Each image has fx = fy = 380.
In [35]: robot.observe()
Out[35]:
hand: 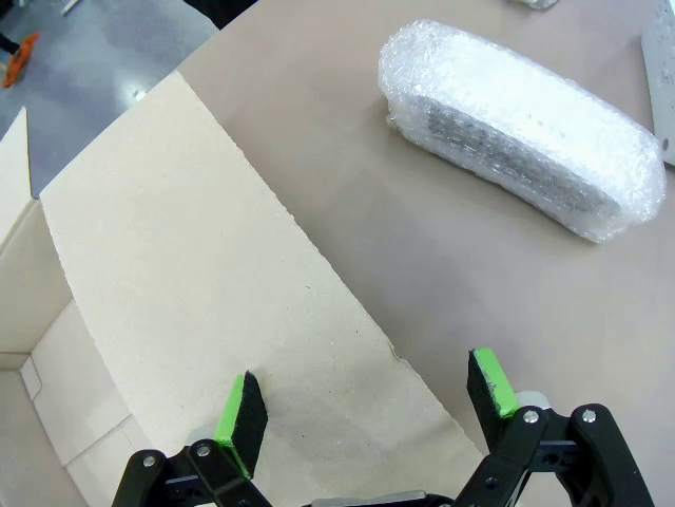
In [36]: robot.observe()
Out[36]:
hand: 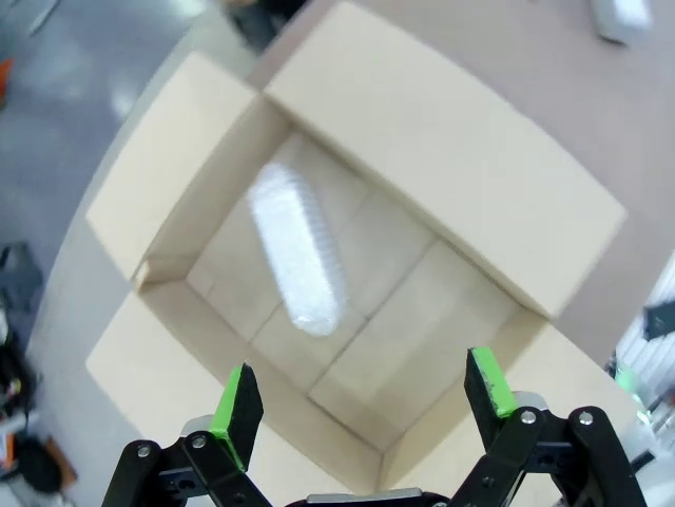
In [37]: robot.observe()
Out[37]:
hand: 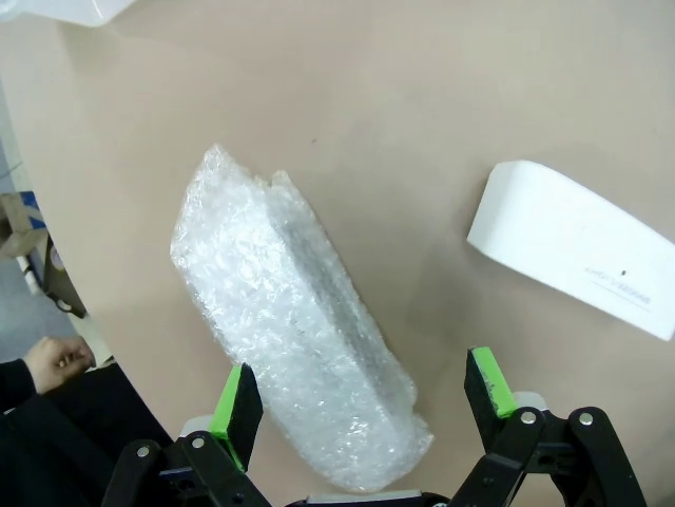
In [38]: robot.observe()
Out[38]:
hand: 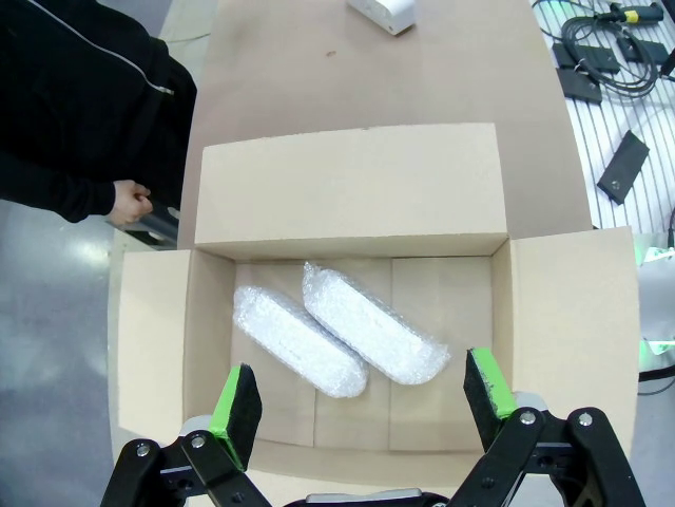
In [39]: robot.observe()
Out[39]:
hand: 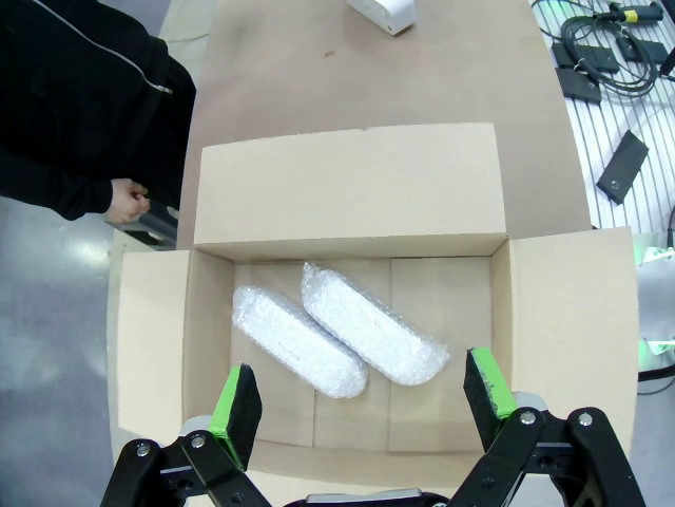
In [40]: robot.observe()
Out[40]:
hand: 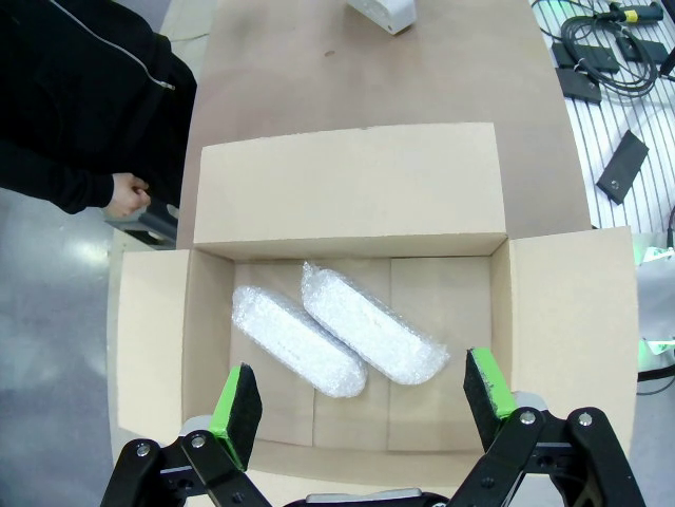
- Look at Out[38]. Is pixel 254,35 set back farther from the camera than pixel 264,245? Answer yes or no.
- yes
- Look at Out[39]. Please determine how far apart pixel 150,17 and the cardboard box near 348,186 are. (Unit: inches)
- The 3D distance between pixel 150,17 and the cardboard box near 348,186 comes to 99.1 inches.
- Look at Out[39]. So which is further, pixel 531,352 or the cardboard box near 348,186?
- Seen from the camera, of pixel 531,352 and the cardboard box near 348,186 the further one is the cardboard box near 348,186.
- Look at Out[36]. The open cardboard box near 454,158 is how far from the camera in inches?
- Looking through the camera, the open cardboard box near 454,158 is about 12.1 inches away.
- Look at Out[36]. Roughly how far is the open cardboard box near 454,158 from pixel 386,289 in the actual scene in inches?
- The open cardboard box near 454,158 and pixel 386,289 sit about 6.9 inches from each other.
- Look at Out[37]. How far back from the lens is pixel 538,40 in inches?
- The camera is separated from pixel 538,40 by 7.6 inches.
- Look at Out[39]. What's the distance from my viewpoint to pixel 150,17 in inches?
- The photo places pixel 150,17 at a depth of 77.4 inches.
